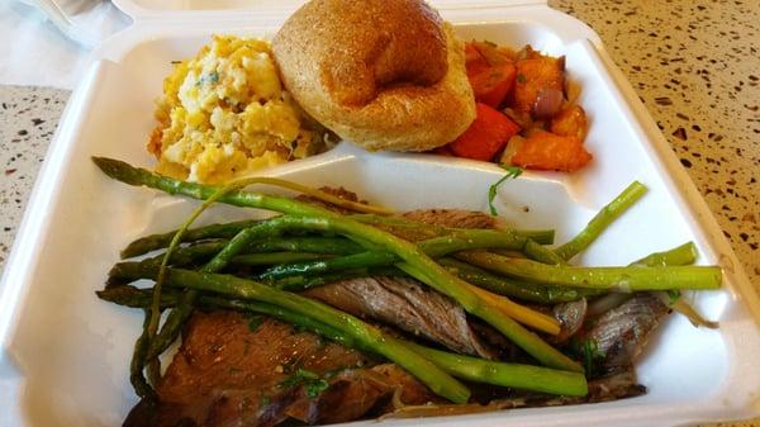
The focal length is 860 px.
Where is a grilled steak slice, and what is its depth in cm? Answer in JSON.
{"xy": [405, 309], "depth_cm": 28.3}
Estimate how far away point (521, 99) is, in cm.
35.2
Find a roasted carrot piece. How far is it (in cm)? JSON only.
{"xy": [551, 152], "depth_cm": 33.1}
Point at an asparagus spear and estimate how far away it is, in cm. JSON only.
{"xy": [433, 355], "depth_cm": 27.6}
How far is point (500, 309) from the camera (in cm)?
28.0
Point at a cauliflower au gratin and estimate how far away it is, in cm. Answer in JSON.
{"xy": [228, 115], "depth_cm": 32.1}
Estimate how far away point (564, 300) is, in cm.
28.7
